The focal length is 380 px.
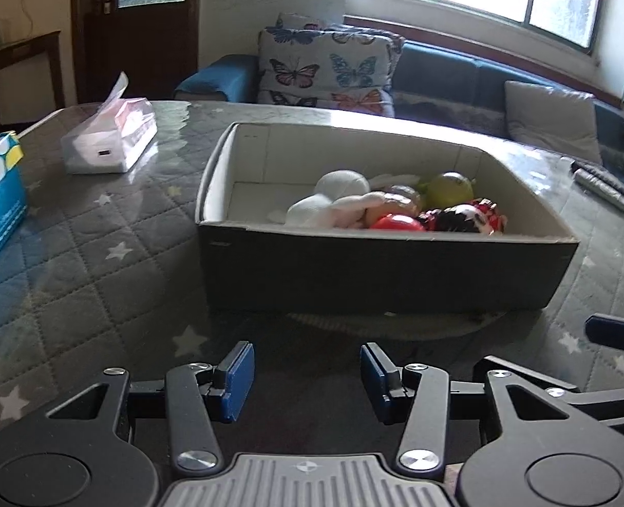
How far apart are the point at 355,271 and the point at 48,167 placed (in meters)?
0.42

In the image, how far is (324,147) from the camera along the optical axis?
0.38 metres

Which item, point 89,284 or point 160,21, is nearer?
point 89,284

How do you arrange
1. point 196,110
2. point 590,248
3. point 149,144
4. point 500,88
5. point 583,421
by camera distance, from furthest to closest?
point 500,88
point 196,110
point 149,144
point 590,248
point 583,421

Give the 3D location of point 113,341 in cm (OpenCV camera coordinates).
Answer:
(-12.7, 5.6, 21.8)

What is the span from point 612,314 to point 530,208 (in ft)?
0.45

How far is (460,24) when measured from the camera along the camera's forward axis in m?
2.14

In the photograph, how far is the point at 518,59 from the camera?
1.98 meters

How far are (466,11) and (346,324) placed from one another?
2.70 meters

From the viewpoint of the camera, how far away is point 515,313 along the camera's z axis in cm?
28.0

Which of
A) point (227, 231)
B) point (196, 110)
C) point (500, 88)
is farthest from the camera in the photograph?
point (500, 88)

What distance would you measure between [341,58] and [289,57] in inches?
8.97

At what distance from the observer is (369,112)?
1.56 m

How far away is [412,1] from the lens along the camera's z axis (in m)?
2.09

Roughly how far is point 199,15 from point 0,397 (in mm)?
2112

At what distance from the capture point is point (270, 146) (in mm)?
373

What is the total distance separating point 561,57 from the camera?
2.14 meters

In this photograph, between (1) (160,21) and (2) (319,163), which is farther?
(1) (160,21)

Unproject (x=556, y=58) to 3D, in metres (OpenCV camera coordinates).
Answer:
(1.823, -1.456, 2.153)

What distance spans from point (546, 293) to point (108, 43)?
2.63m

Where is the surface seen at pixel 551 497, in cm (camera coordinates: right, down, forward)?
(4.0, 4.0, 4.4)

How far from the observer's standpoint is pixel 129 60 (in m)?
2.01

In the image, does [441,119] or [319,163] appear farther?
[441,119]
